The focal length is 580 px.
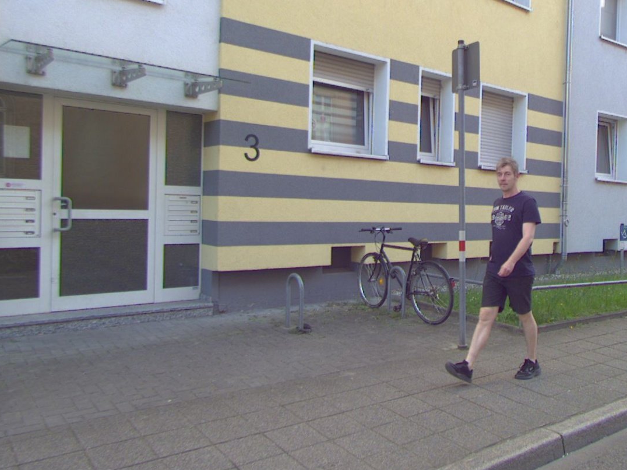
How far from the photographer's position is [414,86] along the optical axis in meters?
8.20

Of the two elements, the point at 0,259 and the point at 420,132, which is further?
the point at 420,132

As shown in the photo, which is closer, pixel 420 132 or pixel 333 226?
pixel 333 226

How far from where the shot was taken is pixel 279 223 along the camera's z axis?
7.17 m

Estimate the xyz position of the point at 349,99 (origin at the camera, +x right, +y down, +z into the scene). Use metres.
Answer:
(0.53, -1.87, 8.25)

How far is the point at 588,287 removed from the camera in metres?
8.36

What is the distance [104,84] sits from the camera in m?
6.11

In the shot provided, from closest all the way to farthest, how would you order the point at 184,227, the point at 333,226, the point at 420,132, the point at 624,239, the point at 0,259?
the point at 0,259, the point at 184,227, the point at 333,226, the point at 420,132, the point at 624,239

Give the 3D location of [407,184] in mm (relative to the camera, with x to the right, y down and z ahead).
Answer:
(1353, -707, 8234)

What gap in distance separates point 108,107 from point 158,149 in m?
0.65

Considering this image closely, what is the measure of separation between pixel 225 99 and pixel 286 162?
1.03m

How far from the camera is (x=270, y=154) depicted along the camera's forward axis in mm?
7059

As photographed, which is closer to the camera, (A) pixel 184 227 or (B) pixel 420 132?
(A) pixel 184 227

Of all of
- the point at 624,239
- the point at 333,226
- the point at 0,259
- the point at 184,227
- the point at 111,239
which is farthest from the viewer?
the point at 624,239

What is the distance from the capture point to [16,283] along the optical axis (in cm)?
618

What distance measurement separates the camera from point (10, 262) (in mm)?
6133

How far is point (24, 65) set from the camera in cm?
573

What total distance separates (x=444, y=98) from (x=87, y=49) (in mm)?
5096

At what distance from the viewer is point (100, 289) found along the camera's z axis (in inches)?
262

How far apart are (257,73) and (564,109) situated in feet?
20.7

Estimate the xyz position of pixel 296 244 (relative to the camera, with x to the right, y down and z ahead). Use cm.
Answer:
(-19, 11, 734)

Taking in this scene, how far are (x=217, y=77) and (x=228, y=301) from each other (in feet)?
8.27

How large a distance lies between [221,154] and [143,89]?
40.3 inches
